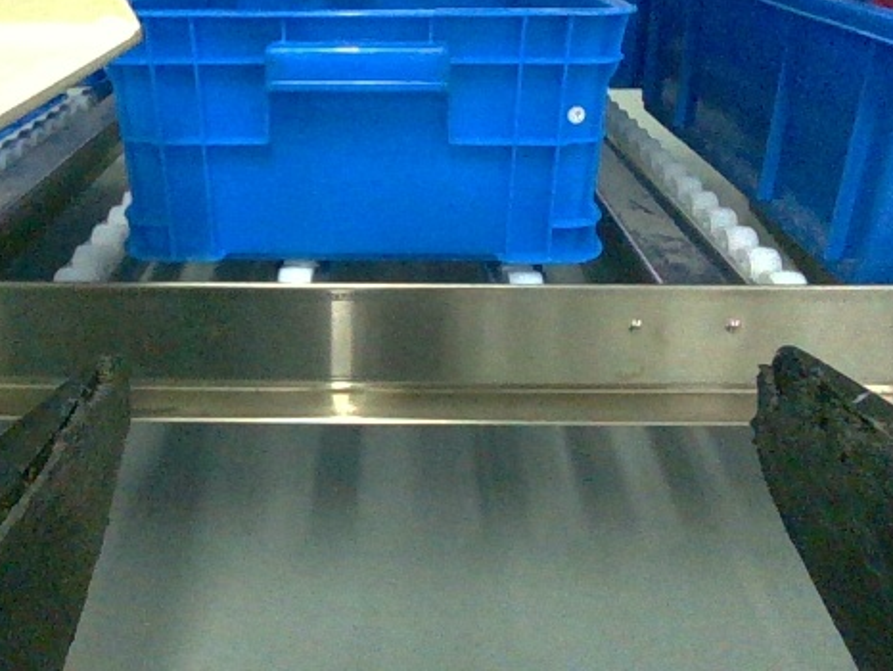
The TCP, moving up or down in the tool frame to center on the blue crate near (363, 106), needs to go 10 cm down.
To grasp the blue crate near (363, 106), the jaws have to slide left.
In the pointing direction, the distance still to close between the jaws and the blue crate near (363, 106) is 36 cm.
